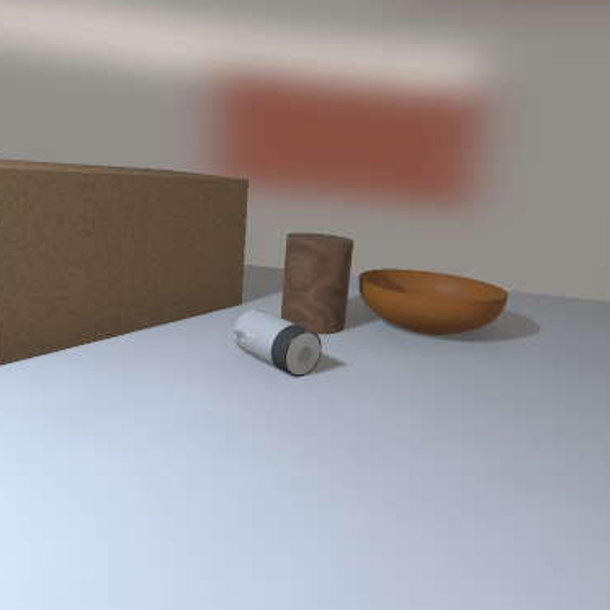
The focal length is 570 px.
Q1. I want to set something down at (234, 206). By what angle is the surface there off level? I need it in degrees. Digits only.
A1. 90

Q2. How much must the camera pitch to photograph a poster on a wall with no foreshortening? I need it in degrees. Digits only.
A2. 13

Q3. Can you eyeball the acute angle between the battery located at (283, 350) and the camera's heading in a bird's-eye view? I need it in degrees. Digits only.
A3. 41

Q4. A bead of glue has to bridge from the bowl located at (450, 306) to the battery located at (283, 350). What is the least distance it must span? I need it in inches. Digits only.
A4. 4

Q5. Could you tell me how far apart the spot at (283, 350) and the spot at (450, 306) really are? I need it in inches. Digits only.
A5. 7

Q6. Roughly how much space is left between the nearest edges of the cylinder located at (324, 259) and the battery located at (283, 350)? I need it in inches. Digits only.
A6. 2

